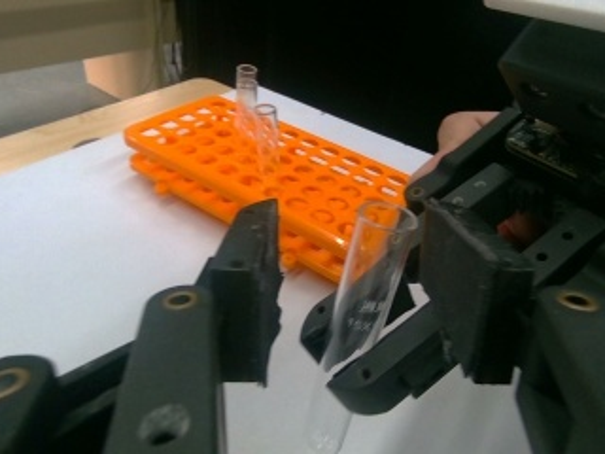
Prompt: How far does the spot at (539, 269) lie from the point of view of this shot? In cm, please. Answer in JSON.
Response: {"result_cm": 11.5}

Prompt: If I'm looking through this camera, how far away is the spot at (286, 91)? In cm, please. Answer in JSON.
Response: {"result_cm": 137.9}

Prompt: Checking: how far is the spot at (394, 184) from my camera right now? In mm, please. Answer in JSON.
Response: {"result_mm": 347}

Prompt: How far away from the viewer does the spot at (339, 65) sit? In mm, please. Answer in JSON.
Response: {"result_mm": 1196}

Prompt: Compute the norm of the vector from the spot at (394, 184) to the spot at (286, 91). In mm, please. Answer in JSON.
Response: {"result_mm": 1122}

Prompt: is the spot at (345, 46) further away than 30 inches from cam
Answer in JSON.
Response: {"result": true}

